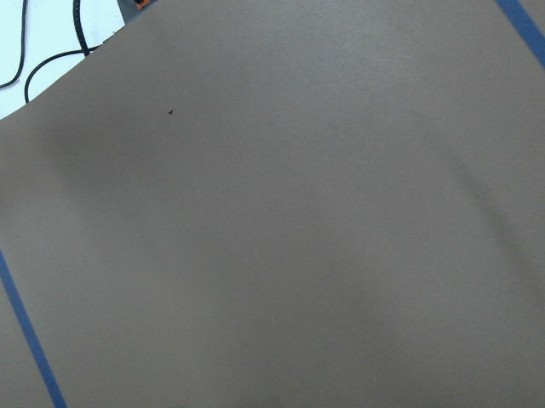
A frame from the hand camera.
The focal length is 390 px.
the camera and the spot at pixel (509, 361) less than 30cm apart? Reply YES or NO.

YES.

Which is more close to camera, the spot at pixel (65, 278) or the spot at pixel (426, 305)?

The spot at pixel (426, 305) is in front.

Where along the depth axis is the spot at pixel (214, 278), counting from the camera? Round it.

About 27cm from the camera.

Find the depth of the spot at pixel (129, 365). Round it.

28cm.

